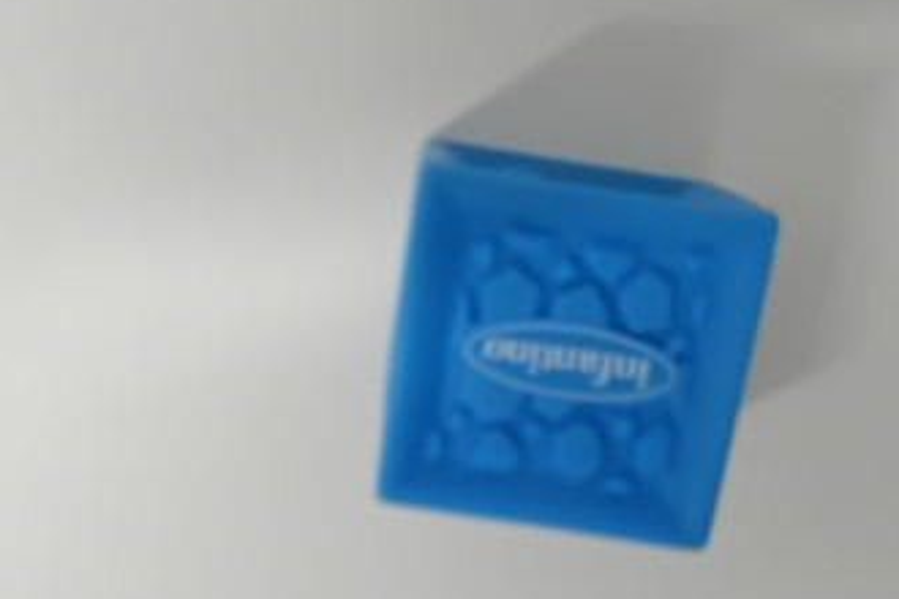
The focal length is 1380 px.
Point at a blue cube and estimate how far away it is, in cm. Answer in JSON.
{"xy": [578, 300], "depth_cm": 20.9}
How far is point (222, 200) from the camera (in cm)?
25.3
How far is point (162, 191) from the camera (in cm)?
25.2
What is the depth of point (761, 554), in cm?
27.2
